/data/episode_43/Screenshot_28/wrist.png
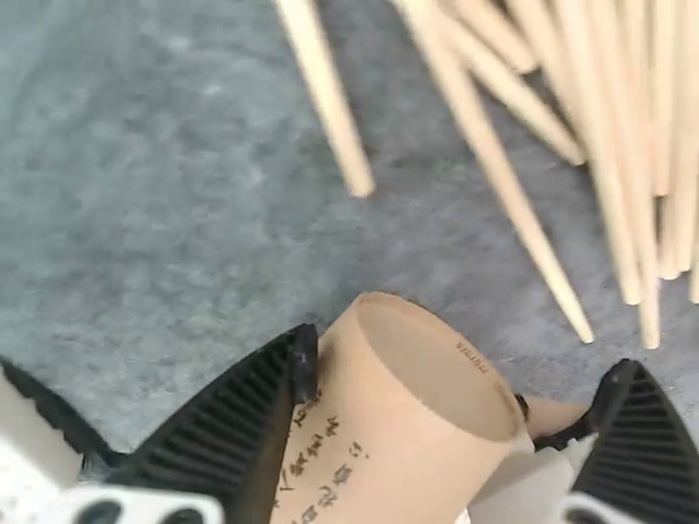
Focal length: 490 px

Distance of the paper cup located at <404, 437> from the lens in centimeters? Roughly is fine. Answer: 11 centimeters
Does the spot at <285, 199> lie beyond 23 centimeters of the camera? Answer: No
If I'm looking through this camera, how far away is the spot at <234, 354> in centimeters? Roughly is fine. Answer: 15 centimeters
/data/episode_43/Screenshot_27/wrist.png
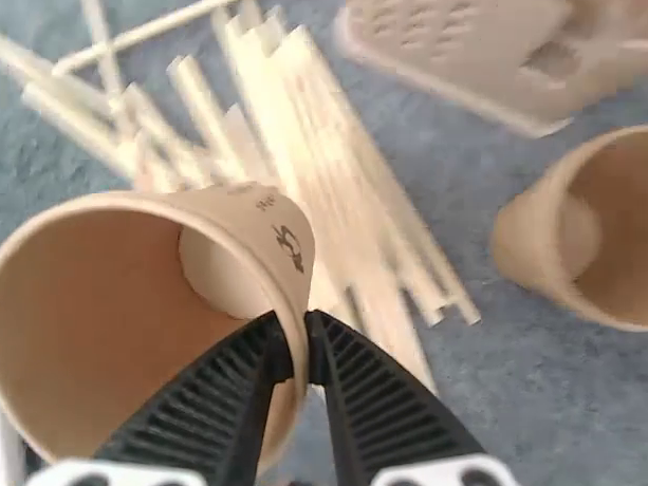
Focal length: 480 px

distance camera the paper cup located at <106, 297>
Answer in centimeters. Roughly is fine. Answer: 16 centimeters
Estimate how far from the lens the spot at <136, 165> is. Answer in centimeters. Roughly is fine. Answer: 27 centimeters
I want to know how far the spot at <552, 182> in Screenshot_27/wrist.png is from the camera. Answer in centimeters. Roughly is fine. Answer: 18 centimeters
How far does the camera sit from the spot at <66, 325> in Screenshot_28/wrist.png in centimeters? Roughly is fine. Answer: 13 centimeters
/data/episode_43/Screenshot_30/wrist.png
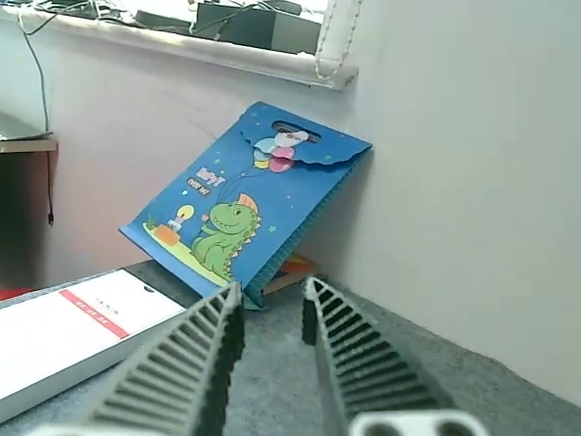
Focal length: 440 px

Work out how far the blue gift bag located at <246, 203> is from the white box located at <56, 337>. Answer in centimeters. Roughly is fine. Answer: 25 centimeters
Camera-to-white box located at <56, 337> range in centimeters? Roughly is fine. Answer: 36 centimeters
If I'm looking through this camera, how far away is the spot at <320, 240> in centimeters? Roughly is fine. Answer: 60 centimeters
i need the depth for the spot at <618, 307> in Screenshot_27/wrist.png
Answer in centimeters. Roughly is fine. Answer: 20 centimeters
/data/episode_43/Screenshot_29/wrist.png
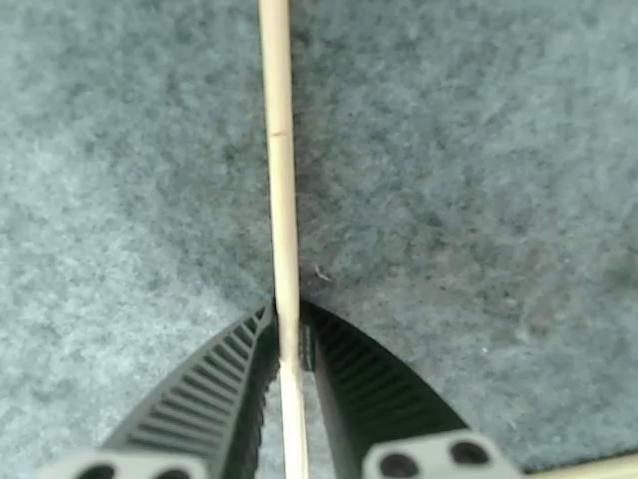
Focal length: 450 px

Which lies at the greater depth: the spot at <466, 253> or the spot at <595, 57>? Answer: The spot at <466, 253>
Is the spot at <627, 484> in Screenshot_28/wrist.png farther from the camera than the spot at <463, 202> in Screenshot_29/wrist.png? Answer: No
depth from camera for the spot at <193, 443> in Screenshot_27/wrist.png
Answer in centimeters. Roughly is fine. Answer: 8 centimeters
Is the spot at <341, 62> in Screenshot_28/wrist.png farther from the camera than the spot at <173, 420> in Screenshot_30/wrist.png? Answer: Yes
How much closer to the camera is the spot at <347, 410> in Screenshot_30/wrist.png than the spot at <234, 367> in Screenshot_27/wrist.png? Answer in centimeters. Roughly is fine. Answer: 2 centimeters
